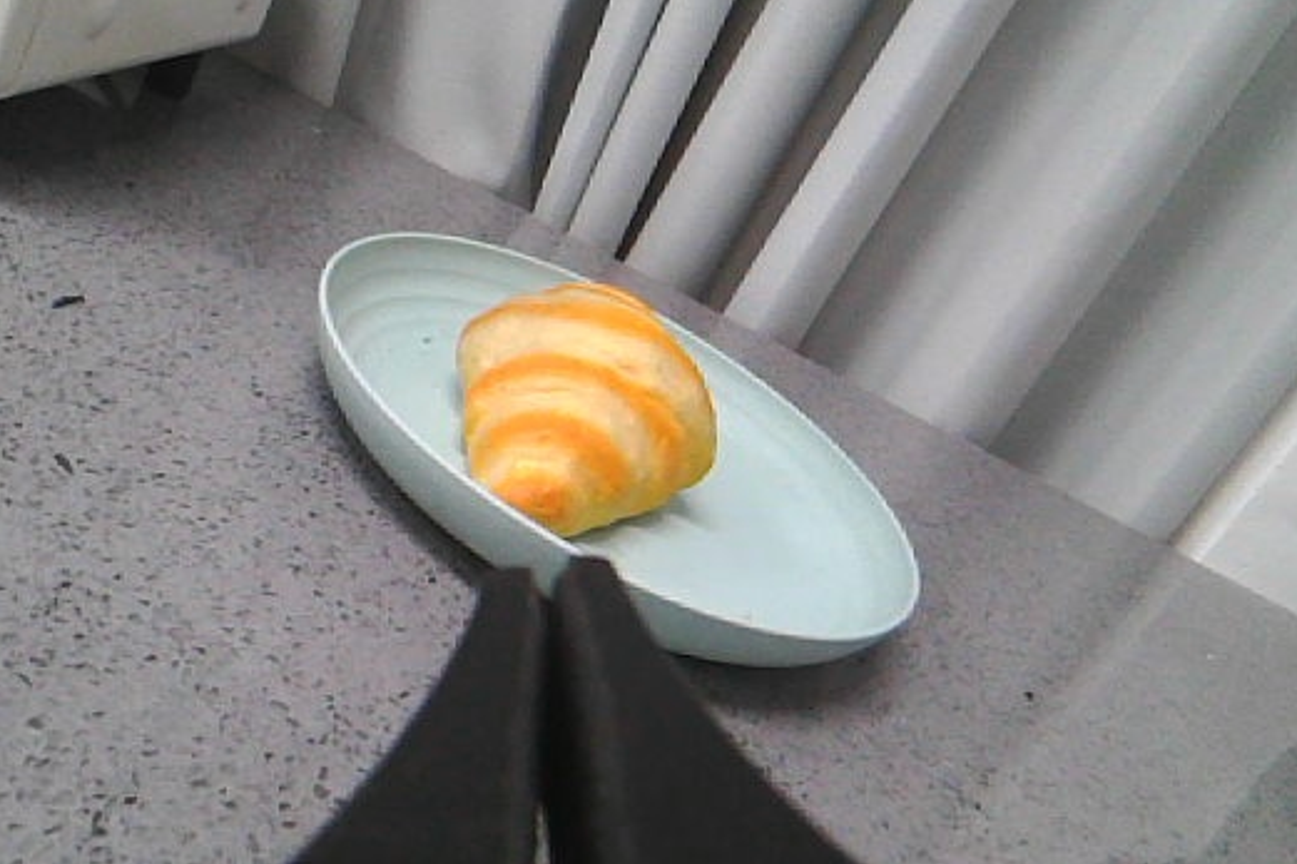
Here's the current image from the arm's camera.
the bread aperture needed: 7.7 cm
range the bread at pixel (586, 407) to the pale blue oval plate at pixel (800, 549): 11.2 cm
